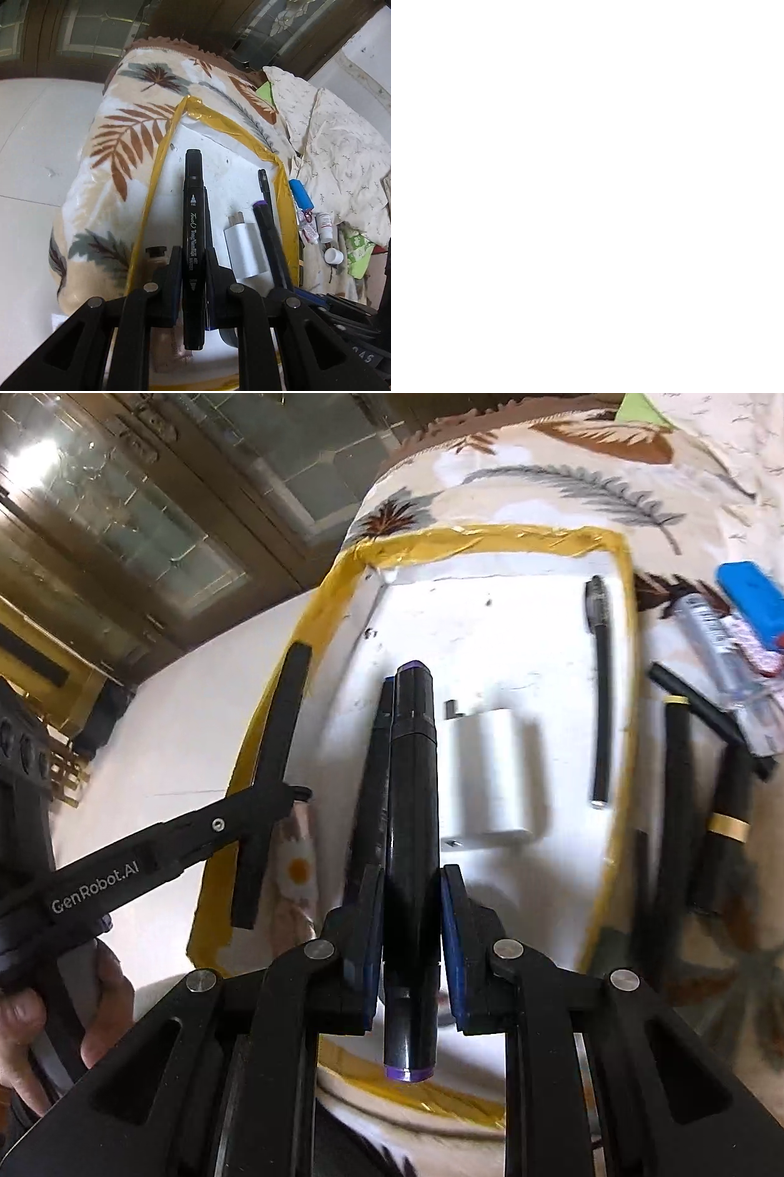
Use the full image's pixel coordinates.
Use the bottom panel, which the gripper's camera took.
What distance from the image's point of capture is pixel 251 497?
92.2cm

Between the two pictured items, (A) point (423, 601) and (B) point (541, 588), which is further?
(A) point (423, 601)

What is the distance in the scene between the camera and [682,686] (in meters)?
0.145

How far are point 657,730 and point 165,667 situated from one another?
93.48 inches

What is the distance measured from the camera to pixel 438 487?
1.056 feet

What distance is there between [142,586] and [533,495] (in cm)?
178.8

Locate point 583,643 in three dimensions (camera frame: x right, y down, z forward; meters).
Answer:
(0.104, -0.078, 0.184)

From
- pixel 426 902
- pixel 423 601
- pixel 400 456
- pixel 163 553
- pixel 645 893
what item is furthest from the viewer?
pixel 163 553

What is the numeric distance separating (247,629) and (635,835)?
1.631m

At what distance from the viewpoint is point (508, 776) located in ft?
0.504

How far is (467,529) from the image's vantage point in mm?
202

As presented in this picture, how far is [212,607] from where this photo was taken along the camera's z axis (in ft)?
4.714

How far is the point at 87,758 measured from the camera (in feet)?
7.133

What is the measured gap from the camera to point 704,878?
11.4cm

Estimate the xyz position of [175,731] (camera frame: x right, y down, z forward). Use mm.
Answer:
(-924, -226, 1458)

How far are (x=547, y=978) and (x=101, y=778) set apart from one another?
8.492 ft

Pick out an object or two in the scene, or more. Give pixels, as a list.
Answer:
- gold band (729,827)

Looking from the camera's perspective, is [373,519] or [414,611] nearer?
[414,611]
